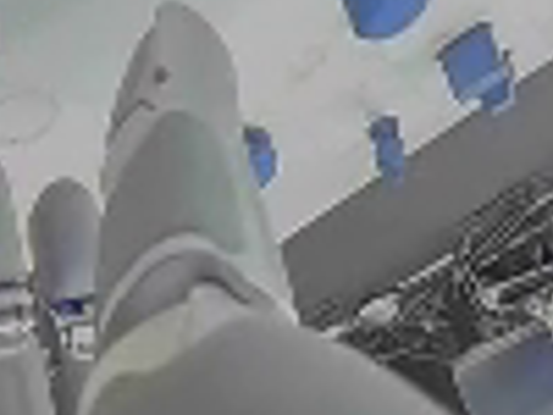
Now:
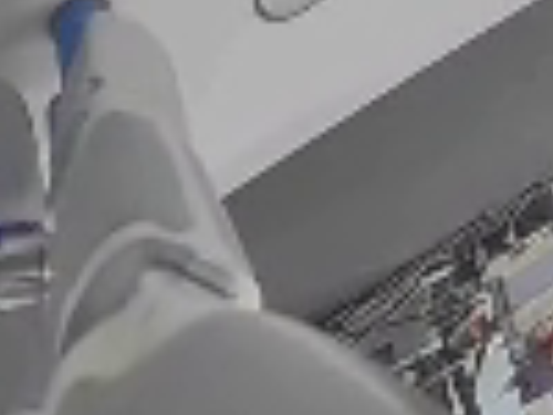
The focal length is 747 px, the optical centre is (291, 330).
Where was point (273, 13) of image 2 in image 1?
out of view
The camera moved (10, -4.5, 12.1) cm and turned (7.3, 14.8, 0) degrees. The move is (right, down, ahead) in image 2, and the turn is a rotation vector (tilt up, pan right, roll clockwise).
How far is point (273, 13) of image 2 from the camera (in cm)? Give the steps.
In image 1: out of view, so can't triangulate
Estimated depth ≈ 17.0 cm
